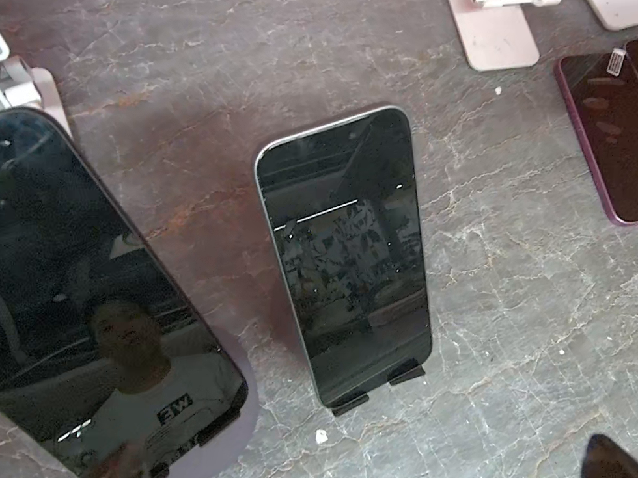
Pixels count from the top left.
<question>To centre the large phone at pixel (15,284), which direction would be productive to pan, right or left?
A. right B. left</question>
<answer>B. left</answer>
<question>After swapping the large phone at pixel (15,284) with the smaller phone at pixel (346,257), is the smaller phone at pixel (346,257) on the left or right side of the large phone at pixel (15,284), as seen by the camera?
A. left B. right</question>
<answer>A. left</answer>
